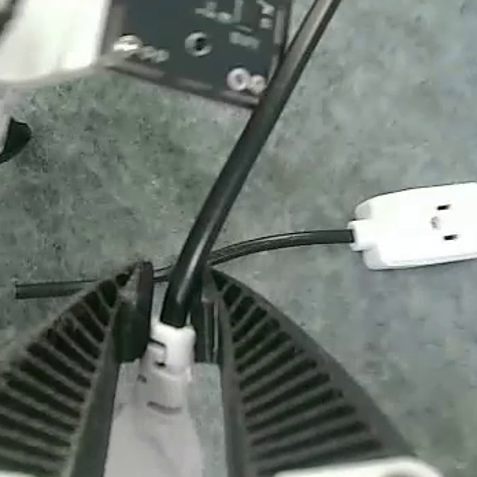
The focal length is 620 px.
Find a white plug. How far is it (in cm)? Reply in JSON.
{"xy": [410, 228], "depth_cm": 23.9}
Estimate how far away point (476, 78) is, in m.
0.285
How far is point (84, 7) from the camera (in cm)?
11.9
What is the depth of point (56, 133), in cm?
24.5
